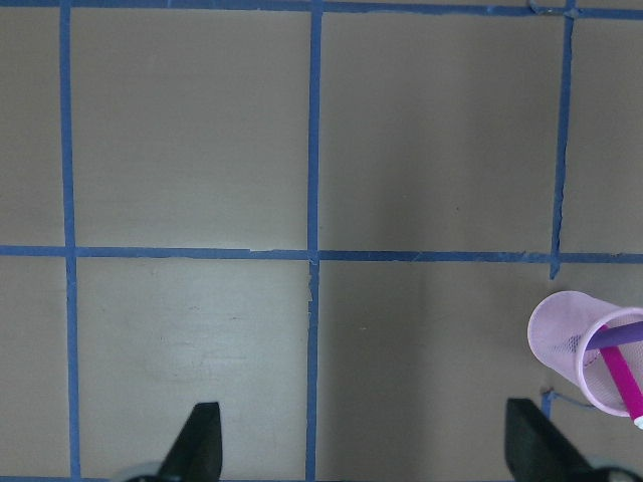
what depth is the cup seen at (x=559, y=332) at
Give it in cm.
41.3 cm
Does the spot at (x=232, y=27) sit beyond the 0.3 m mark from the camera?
yes
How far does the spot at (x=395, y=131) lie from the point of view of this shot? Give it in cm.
45.4 cm
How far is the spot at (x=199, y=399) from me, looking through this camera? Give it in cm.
47.3 cm
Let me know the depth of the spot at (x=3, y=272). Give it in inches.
18.1 in
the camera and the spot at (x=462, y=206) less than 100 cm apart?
yes
